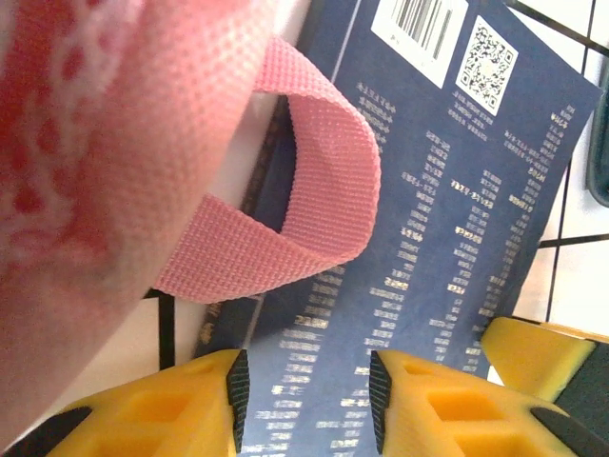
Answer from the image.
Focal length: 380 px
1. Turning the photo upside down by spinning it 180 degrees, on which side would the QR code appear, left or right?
Left.
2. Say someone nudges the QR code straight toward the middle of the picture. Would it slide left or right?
Left.
